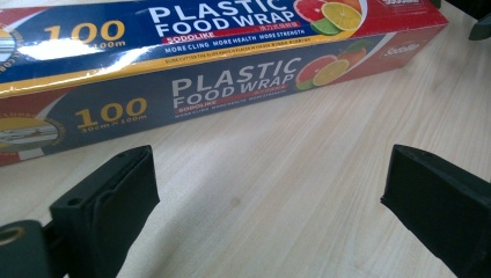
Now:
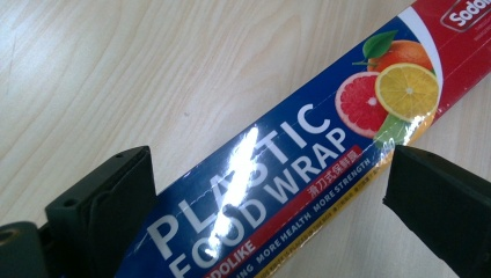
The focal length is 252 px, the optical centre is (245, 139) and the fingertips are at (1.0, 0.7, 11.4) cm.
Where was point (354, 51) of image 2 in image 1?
out of view
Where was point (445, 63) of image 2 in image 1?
[369, 13]
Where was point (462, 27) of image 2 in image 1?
[387, 4]
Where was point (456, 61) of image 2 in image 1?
[377, 15]
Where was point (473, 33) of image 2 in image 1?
[392, 8]
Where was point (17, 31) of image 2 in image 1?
out of view
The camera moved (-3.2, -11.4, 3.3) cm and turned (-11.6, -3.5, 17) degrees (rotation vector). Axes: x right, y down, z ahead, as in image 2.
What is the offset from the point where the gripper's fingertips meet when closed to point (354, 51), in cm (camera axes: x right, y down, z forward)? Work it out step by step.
In image 1: out of view, so can't triangulate
Depth by eye ≈ 12.2 cm
Right of the camera = (x − centre x) × depth / focal length = (354 − 245) × 12.2 / 252 = 5.3 cm
Down from the camera = (y − centre y) × depth / focal length = (51 − 139) × 12.2 / 252 = -4.3 cm
From the fingertips = (right, down, depth) − fingertips = (5.3, -4.3, 12.2) − (1.0, 0.7, 11.4) = (4.3, -5.0, 0.8) cm
If I closed now, would that point be between the fingertips? no
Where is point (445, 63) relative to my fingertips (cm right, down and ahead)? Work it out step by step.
In image 1: (369, 13)
Lens distortion: small
With the camera's turn undone = (369, 13) rotated by (11.6, 3.5, -17) degrees = (351, -106)
Disparity in y = -106 − 63 = -169 px
Pixels from centre = -106 − 139 = -245 px
Depth = (focal length × move down − pixels from centre × move ahead) / disparity = (252 × (-11.4) − (-245) × 3.3) / (-169) = (-2872.8 − (-808.5)) / (-169) = -2064.3 / (-169) = 12.2 cm
Right of the camera = (x − centre x) × depth / focal length = (445 − 245) × 12.2 / 252 = 9.7 cm
Down from the camera = (y − centre y) × depth / focal length = (63 − 139) × 12.2 / 252 = -3.7 cm
From the fingertips = (right, down, depth) − fingertips = (9.7, -3.7, 12.2) − (1.0, 0.7, 11.4) = (8.7, -4.4, 0.8) cm
If I closed now, would that point be between the fingertips? no
